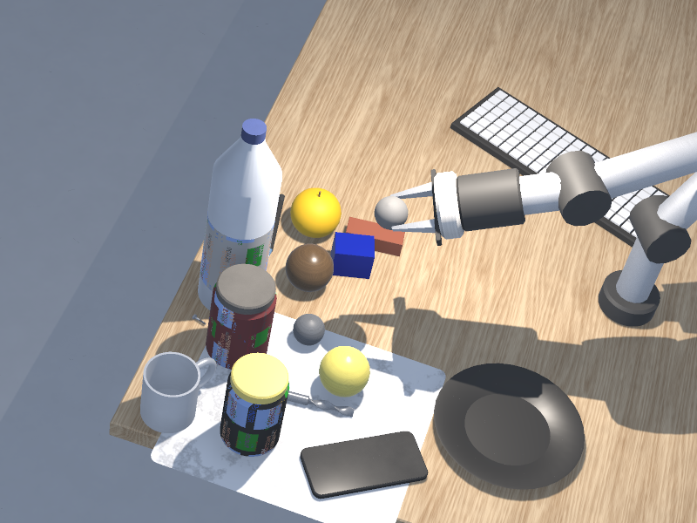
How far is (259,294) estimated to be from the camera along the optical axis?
6.184ft

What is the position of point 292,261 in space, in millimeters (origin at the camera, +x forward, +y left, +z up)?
(2036, 77, 1)

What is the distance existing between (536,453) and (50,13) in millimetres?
2141

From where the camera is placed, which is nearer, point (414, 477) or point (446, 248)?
point (414, 477)

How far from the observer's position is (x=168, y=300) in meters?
3.098

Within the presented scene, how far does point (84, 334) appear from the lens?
3005 mm

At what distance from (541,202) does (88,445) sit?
1.302 metres

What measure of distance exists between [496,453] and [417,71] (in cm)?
75.1

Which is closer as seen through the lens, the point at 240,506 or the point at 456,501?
the point at 456,501

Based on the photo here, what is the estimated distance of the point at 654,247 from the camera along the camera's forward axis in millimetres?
2001

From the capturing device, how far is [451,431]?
193.5cm

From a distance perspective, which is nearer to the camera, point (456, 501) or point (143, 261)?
point (456, 501)

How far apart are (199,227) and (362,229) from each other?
1169 mm

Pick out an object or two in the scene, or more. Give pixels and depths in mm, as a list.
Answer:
- jar [240,314]: 1878 mm
- mug [172,390]: 1918 mm

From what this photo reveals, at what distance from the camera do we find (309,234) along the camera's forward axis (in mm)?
2113

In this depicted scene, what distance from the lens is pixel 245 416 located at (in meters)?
1.808

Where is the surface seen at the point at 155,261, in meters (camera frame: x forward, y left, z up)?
(3.163, 0.409, -0.001)

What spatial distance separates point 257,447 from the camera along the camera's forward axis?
1.854 meters
